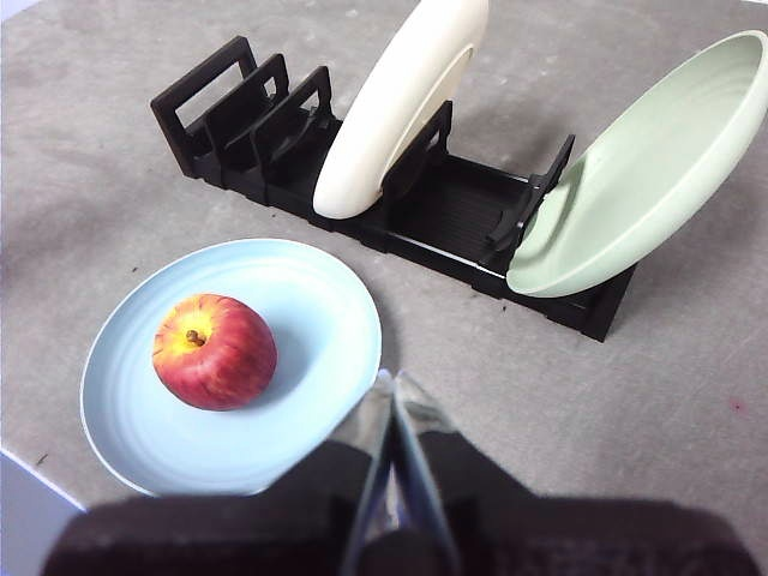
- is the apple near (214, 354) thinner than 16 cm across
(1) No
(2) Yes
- (2)
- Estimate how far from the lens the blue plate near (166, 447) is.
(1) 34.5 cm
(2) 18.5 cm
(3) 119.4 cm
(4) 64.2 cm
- (1)
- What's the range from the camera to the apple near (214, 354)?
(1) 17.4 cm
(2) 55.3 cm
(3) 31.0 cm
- (3)
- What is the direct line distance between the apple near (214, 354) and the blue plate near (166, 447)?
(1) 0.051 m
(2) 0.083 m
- (2)
